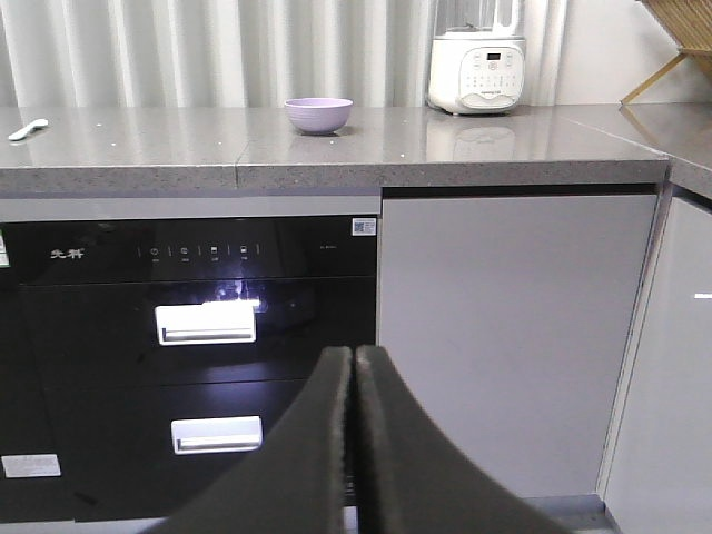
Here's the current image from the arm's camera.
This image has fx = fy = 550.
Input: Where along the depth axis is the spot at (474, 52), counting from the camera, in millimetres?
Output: about 1201 millimetres
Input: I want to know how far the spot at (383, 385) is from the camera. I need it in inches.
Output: about 3.8 inches
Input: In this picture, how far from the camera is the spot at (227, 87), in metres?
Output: about 1.411 metres
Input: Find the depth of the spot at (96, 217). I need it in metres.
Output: about 0.863 metres
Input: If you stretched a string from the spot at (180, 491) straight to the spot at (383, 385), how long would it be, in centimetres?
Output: about 114.2 centimetres
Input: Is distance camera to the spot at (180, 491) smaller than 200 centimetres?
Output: yes
